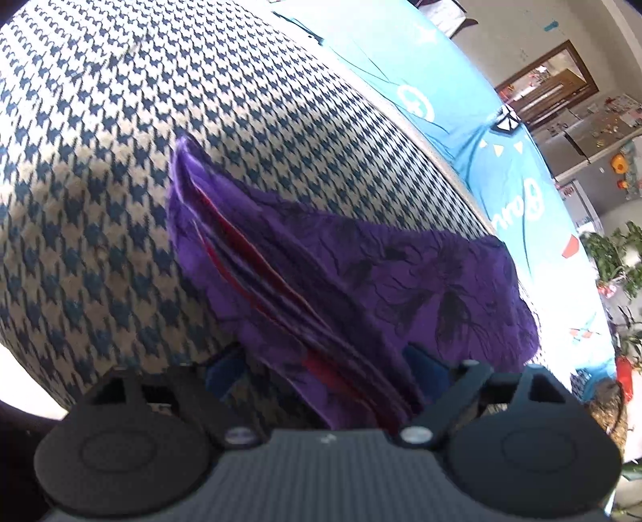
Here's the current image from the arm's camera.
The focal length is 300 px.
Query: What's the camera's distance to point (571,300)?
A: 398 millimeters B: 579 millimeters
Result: B
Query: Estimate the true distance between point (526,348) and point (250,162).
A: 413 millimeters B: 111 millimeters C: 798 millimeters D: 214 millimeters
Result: A
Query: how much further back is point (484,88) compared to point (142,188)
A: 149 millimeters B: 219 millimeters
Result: B
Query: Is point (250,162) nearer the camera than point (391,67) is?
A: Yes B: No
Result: A
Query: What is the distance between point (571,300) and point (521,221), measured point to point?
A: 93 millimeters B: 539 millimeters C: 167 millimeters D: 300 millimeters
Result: D
